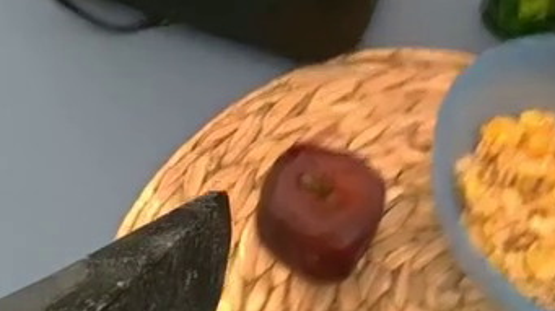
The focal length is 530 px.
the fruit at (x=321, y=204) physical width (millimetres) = 52
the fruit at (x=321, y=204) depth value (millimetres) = 225
